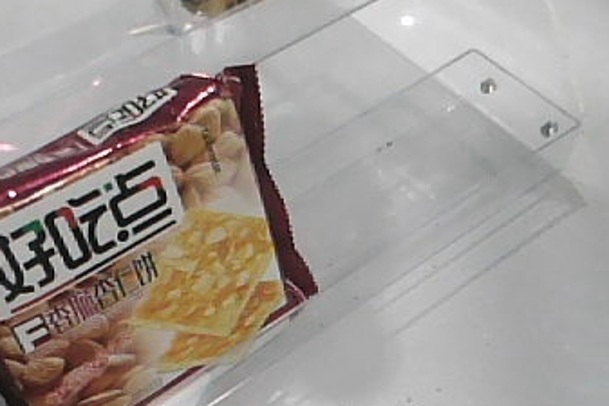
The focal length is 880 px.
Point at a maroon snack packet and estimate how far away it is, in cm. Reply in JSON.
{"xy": [123, 258], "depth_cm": 33.1}
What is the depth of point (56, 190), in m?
0.306
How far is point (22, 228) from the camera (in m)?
0.304
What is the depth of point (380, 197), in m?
0.472
